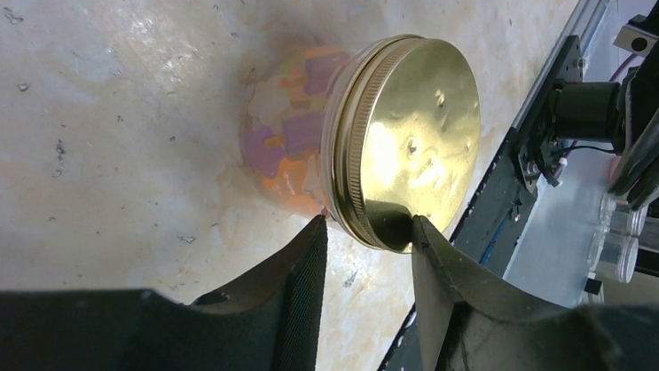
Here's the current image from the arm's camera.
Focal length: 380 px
The jar located at (361, 122): how wide in centimeters? Roughly is fine. Tell me briefly.
That'd be about 7 centimetres.

So how far is the jar located at (361, 122) from the gold lid located at (405, 151) in centimeters? Roughly is fine. Tell me briefly.
Straight line: 2 centimetres.

From end to end, how long is the jar located at (361, 122) in centimeters? Roughly is fine. Tell me briefly.
Estimated 10 centimetres.

